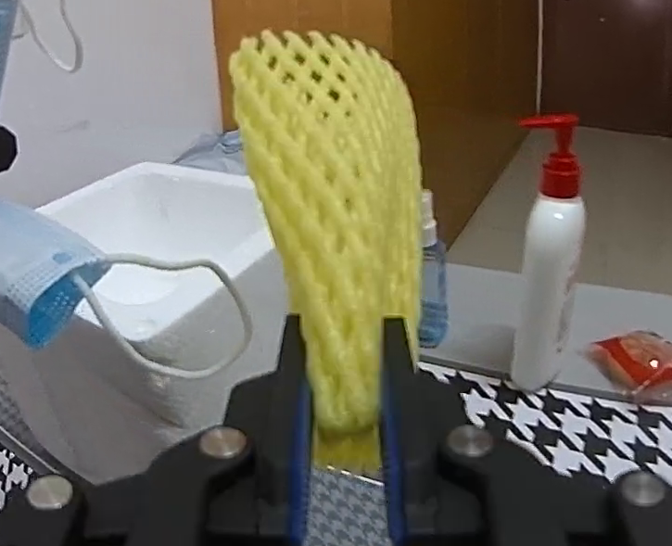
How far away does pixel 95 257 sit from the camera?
0.17 metres

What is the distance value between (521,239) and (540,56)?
74.15 inches

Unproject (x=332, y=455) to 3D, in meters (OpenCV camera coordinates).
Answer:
(-0.001, 0.036, 0.108)

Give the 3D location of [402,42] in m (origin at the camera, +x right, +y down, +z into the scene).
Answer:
(0.180, -0.613, 1.424)

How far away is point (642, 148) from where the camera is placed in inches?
120.91

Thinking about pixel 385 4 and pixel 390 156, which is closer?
pixel 390 156

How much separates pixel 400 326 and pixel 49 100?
4.339 ft

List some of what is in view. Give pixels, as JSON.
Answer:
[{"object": "yellow foam net", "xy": [336, 223]}]

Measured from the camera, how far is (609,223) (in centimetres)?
226.5

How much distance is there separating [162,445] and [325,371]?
0.18 metres

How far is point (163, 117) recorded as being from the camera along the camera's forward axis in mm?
1507

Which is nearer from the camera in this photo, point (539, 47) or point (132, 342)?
point (132, 342)

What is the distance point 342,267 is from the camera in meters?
0.11

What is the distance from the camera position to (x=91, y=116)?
128.6 centimetres

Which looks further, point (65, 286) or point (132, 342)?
point (132, 342)

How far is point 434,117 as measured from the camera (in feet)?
5.77

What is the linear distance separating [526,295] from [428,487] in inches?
12.72

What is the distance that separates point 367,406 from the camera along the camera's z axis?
0.337 ft
